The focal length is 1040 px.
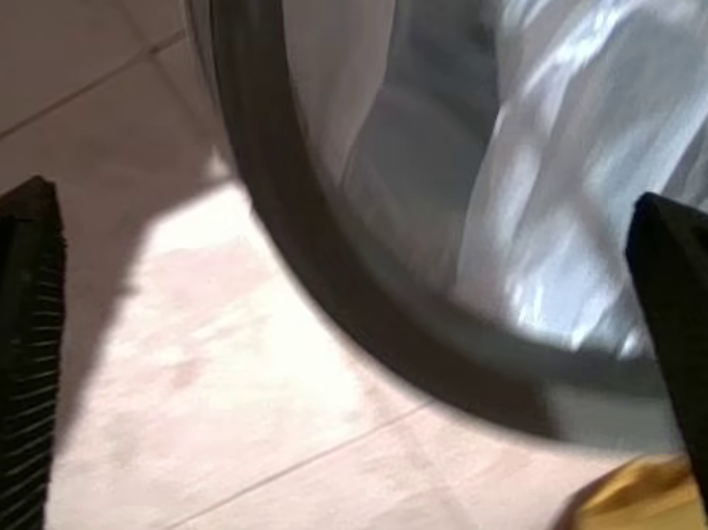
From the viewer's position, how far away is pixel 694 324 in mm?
112

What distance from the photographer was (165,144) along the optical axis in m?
0.491

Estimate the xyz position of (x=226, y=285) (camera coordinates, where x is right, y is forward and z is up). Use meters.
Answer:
(-0.069, 0.555, -0.011)

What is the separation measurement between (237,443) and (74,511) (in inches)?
4.47

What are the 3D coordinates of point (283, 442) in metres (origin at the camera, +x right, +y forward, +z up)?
(-0.045, 0.643, -0.109)

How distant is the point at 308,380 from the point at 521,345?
40.9 centimetres

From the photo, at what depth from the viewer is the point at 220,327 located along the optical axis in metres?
0.573

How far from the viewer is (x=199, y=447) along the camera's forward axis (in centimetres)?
62.8

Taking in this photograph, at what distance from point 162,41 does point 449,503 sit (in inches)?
15.86

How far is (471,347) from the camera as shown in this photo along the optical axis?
20.9 cm

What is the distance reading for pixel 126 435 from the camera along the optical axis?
0.608 m

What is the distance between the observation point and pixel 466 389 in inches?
8.29

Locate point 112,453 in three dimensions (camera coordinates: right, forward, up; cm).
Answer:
(-14.5, 61.5, -11.3)

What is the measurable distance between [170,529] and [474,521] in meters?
0.216

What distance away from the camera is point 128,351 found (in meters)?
0.566

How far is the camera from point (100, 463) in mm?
618
